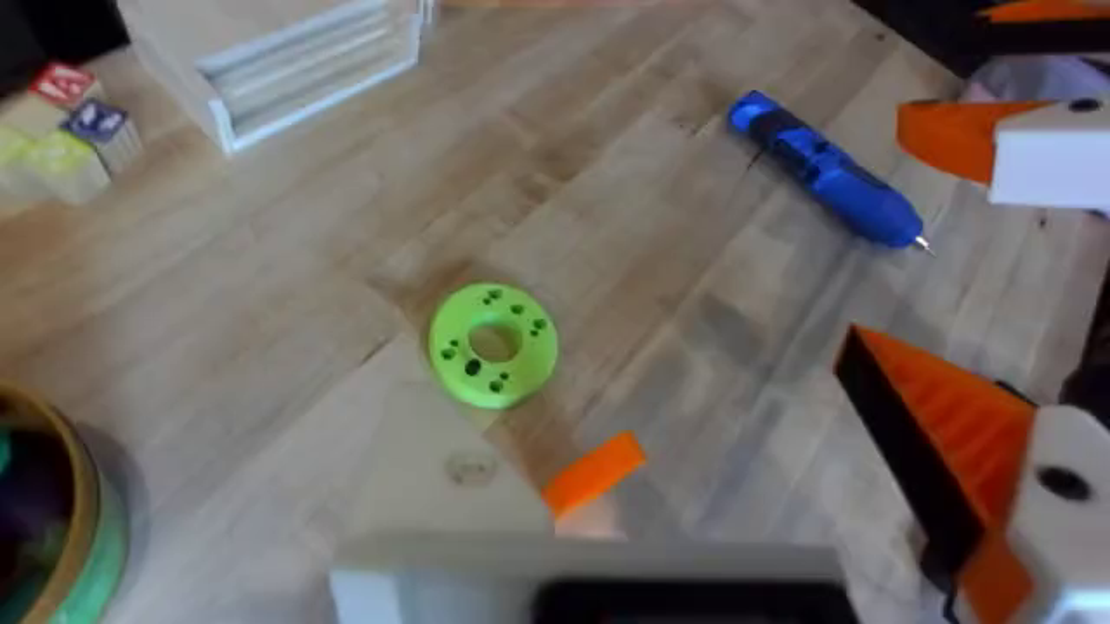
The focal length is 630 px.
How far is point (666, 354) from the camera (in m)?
0.488
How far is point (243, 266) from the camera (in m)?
0.443
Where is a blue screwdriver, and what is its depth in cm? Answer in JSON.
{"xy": [824, 165], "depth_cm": 58.1}
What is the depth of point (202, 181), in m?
0.465
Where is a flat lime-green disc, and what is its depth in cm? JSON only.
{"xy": [491, 344], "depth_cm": 45.3}
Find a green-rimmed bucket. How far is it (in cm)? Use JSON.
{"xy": [51, 510], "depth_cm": 30.2}
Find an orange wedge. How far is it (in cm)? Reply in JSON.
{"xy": [595, 472], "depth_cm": 35.9}
